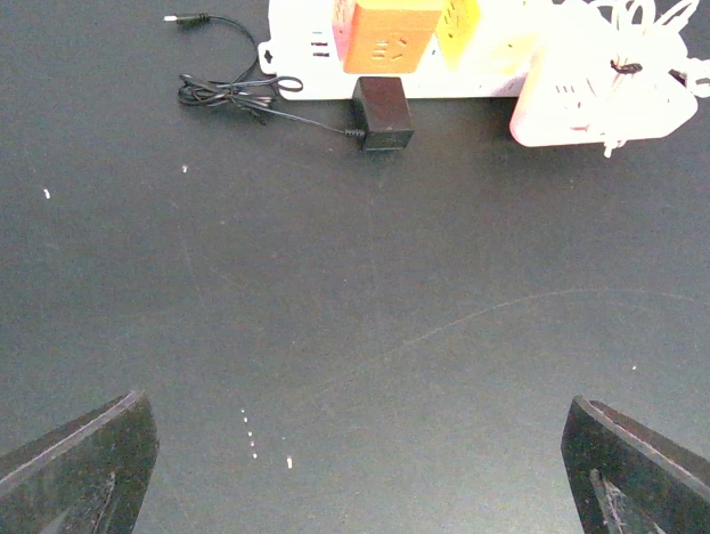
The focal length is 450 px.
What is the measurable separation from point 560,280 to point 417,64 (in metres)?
0.20

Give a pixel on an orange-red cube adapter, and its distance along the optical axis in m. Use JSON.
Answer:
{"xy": [391, 32], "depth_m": 0.298}

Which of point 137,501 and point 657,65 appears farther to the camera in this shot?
point 657,65

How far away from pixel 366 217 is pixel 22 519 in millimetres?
281

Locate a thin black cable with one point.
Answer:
(231, 88)

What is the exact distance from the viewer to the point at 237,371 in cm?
27.5

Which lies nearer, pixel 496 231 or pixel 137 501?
pixel 137 501

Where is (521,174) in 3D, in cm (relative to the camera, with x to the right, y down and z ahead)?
(13.8, -7.7, 36.9)

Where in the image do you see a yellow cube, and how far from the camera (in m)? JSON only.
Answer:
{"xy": [465, 21], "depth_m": 0.314}

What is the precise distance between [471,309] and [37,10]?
38.6cm

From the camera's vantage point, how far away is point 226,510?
0.25 metres

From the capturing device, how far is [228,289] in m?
0.29

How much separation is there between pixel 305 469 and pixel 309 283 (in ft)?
0.38

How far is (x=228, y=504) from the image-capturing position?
251 millimetres

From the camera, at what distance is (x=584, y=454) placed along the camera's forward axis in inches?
3.39

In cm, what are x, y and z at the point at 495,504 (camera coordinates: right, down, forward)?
(8.8, 15.0, 27.9)

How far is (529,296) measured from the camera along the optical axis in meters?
0.33

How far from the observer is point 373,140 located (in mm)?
331

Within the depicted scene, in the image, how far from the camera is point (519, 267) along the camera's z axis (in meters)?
0.34

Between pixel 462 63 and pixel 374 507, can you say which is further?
pixel 462 63

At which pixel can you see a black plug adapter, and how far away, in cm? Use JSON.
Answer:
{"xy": [382, 112], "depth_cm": 32.4}
